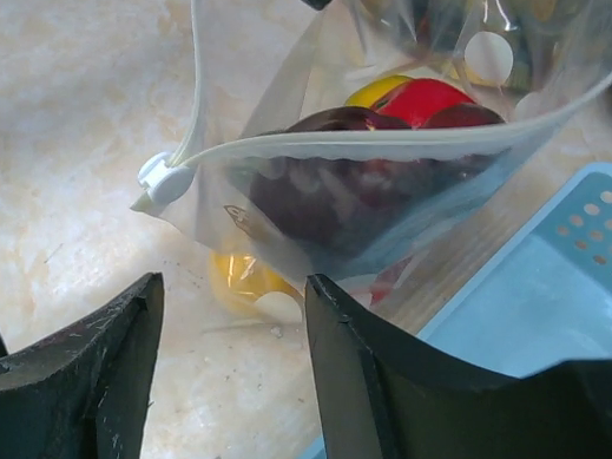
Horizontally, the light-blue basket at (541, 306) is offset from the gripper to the right.
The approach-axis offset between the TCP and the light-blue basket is 0.081 meters.
